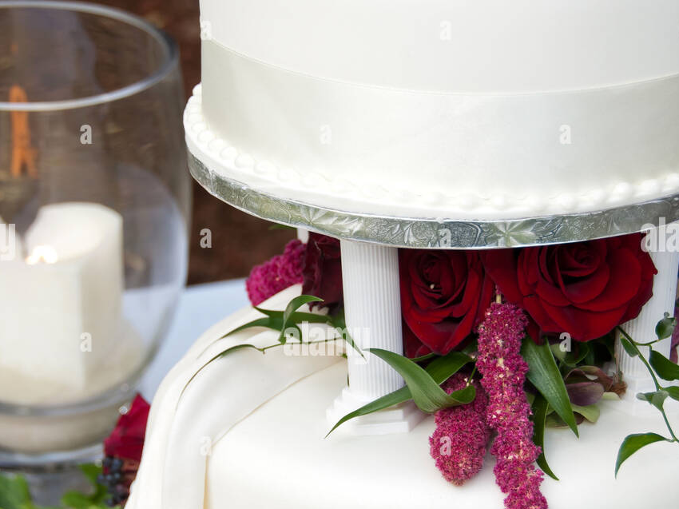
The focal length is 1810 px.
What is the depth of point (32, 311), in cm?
101.2
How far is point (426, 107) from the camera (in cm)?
70.6
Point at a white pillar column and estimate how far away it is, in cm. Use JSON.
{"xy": [372, 333], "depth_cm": 78.2}
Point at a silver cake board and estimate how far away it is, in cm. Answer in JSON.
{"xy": [476, 229], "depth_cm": 71.0}
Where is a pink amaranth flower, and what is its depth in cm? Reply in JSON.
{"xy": [520, 487], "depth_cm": 74.8}
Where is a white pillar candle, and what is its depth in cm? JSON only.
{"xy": [41, 294], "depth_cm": 100.7}
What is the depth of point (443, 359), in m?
0.792
